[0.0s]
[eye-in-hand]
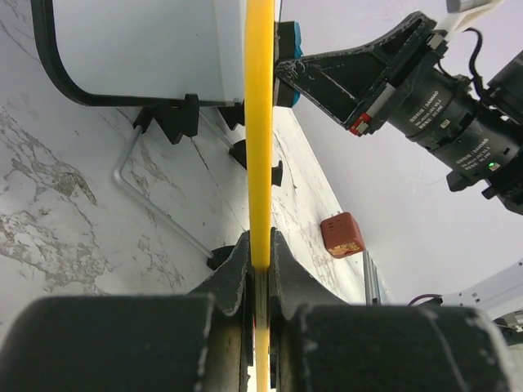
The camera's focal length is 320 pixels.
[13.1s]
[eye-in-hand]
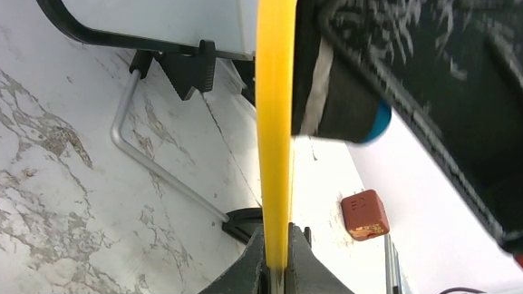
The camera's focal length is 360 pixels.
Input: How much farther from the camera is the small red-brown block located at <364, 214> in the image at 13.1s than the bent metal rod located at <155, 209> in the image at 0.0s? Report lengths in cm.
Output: 31.9
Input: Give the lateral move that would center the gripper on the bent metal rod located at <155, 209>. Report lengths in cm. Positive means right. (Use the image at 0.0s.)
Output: -7.4
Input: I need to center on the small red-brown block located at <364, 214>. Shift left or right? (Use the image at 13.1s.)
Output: right
